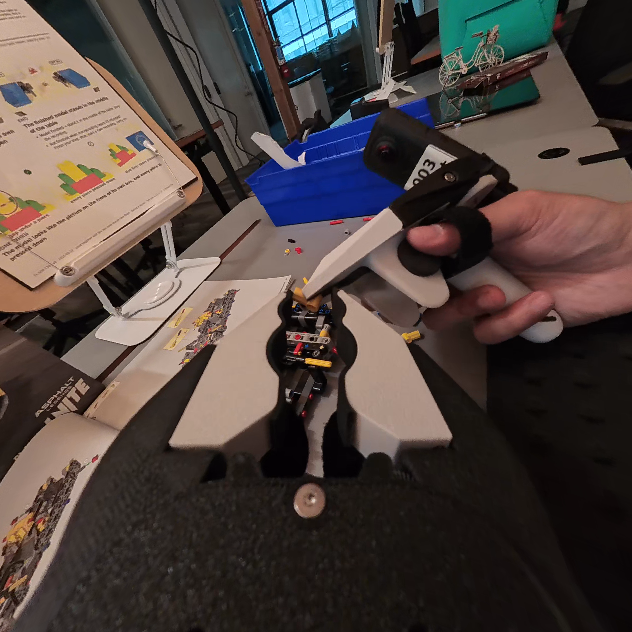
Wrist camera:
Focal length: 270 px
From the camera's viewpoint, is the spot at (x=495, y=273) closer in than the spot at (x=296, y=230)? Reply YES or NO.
YES

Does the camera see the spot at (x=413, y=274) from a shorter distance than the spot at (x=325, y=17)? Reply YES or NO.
YES

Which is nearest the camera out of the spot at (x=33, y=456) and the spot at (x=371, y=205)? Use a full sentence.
Of the spot at (x=33, y=456) and the spot at (x=371, y=205), the lower depth value goes to the spot at (x=33, y=456).

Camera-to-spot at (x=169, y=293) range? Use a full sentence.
The spot at (x=169, y=293) is at a depth of 19.0 inches.

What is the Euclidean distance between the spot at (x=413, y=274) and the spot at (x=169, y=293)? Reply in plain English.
Straight-line distance, the spot at (x=413, y=274) to the spot at (x=169, y=293): 18.3 inches.

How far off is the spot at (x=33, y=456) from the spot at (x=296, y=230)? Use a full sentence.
The distance of the spot at (x=296, y=230) from the spot at (x=33, y=456) is about 18.3 inches.

